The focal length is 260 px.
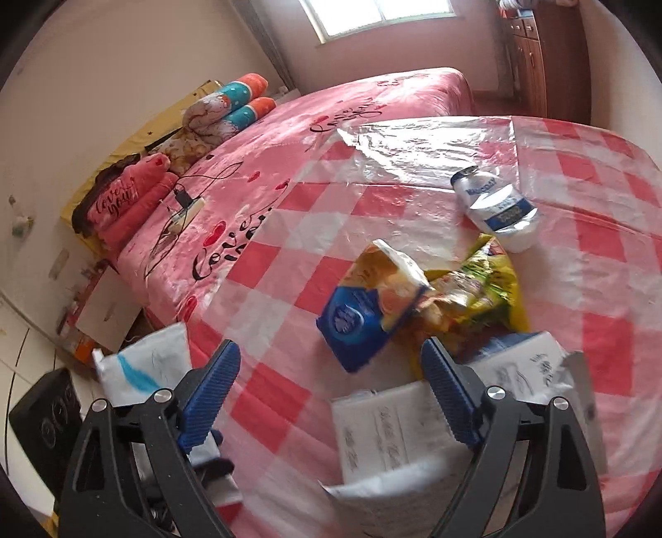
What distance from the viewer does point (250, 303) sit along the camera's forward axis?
0.779ft

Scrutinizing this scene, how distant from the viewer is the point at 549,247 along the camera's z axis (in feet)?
0.48

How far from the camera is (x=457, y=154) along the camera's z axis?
25.3 centimetres

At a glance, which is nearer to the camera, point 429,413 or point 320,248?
point 429,413

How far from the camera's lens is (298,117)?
1.07 m

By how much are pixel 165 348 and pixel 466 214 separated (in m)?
0.27

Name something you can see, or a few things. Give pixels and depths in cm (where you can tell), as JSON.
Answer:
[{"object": "crushed plastic bottle", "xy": [496, 206], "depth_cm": 16.5}, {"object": "red checked cloth", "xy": [599, 257]}, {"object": "yellow snack wrapper", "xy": [484, 298], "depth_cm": 12.5}, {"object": "pink bed", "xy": [289, 137], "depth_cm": 87.5}]

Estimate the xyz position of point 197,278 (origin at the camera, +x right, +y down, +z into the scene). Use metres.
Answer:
(-0.291, 0.009, 0.493)

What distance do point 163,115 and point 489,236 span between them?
2.47 metres

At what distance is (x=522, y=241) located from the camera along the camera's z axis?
15.1 centimetres

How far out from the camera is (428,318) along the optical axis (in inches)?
5.34

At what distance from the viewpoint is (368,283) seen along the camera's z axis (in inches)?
6.31

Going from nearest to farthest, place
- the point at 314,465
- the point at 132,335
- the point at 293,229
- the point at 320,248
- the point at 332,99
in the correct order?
the point at 314,465
the point at 320,248
the point at 293,229
the point at 332,99
the point at 132,335

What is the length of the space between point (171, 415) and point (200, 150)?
1.97 meters

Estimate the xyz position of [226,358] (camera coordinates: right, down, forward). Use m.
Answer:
(-0.045, 0.035, 0.097)

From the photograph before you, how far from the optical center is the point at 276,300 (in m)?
0.23

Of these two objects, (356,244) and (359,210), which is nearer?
(356,244)

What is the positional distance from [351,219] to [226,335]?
0.17 metres
